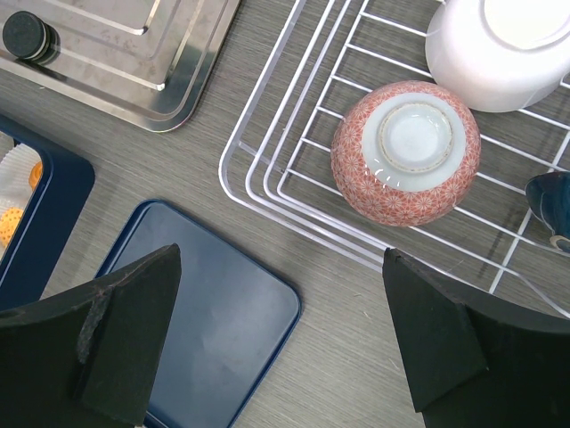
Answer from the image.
### If the orange cookie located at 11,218 were packed so it is in the same image column as the blue lid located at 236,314, would that mean pushing it left?
no

### If someone viewed this photo upside down, would the orange cookie look higher than the blue lid to them?
no

### To centre the dark blue dish located at 547,191, which direction would be productive to pan, left or right?
right

### Which vertical rule-of-thirds line is the orange cookie farther from: right or left?
right

